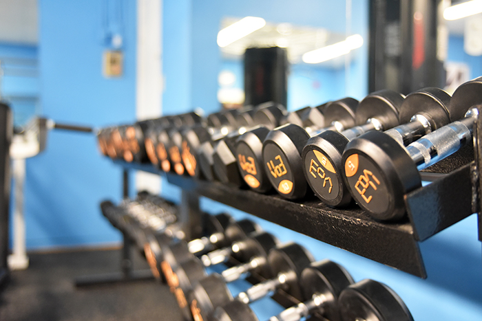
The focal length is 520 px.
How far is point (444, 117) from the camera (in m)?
0.806
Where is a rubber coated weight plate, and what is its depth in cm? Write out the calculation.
Location: (379, 174)
Edge pixels: (363, 135), (397, 218)
Span in the image = √((397 - 363)² + (218 - 135)²) = 90 px
True span ≈ 11.7 cm
Depth = focal length · true span / span in the image = 520 · 11.7 / 90 = 67.6 cm
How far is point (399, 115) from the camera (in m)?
0.885
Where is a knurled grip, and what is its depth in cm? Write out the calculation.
Location: (441, 143)
Edge pixels: (412, 159), (474, 121)
Span in the image = √((474 - 412)² + (159 - 121)²) = 73 px
True span ≈ 9.7 cm
Depth = focal length · true span / span in the image = 520 · 9.7 / 73 = 69.1 cm
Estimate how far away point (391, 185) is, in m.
0.651
